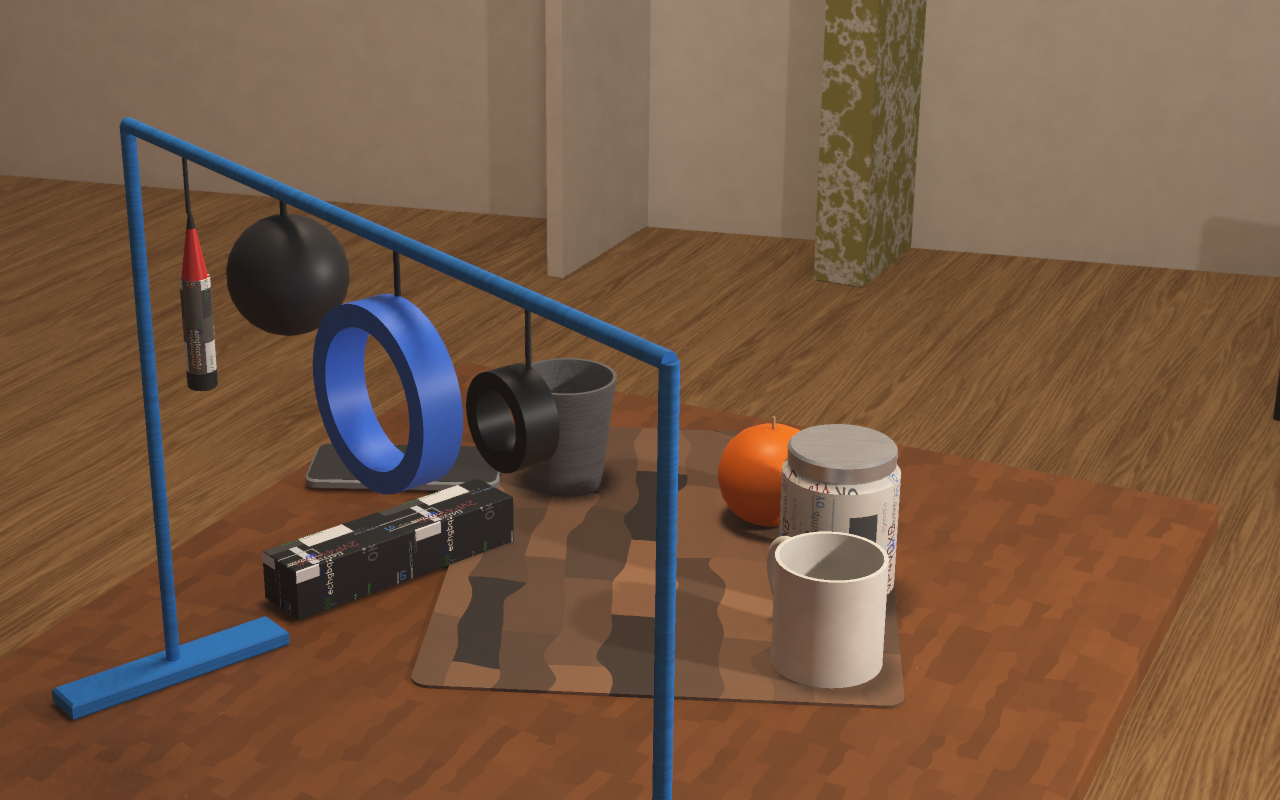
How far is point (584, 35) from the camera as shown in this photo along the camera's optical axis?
13.806ft

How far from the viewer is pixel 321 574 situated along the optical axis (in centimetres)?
145.0

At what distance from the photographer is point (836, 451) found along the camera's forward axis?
145.0cm

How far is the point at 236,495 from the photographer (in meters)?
3.314

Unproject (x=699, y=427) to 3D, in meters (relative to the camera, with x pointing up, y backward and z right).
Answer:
(-0.024, -1.783, 0.051)

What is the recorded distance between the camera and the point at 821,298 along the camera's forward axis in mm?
4222

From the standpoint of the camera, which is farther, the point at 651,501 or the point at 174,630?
the point at 651,501

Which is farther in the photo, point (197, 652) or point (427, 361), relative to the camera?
point (197, 652)

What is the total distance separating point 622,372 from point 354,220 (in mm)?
2776

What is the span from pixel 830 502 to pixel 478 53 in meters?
3.313

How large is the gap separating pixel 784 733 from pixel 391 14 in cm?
352.3

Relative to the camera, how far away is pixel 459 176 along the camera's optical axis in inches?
185.82

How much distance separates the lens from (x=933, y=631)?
4.753 ft

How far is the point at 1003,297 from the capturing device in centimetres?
423.9

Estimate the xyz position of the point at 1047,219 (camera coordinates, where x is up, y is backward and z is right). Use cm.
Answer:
(38.9, -444.6, 87.9)

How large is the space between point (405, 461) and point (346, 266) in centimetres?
14.5

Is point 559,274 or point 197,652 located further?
point 559,274
